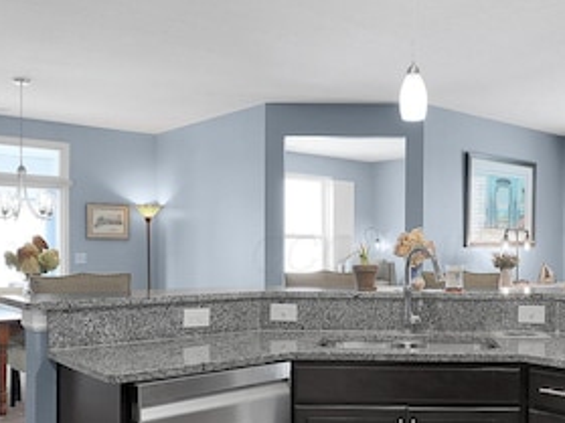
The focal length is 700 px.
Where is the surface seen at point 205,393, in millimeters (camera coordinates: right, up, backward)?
(-257, -629, -2441)

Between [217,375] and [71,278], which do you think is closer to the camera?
[217,375]

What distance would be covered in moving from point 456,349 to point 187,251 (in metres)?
5.70

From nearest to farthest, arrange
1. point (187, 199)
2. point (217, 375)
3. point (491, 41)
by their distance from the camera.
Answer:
point (217, 375) → point (491, 41) → point (187, 199)

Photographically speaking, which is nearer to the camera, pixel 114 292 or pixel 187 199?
pixel 114 292

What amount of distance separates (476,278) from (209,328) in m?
1.82

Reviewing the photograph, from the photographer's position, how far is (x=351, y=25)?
14.3 feet

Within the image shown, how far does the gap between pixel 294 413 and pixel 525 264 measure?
18.4ft

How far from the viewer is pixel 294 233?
30.3 ft

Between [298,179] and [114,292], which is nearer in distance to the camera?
[114,292]

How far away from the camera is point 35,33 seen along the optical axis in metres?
4.80

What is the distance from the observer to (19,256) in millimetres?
5738

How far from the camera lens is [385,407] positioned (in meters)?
2.60

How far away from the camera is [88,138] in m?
8.47

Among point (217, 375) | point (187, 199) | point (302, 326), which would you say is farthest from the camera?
point (187, 199)

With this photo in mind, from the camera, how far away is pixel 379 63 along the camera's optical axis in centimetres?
519

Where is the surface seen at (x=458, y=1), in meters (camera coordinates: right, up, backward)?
(0.97, 1.15, -3.83)

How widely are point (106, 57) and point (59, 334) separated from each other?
119 inches

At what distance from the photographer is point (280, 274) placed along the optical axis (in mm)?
6685

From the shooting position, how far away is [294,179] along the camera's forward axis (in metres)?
9.25

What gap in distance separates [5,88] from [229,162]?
2091 mm

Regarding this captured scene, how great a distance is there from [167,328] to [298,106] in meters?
4.08

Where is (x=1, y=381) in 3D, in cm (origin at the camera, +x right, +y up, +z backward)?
(-204, -127, -545)
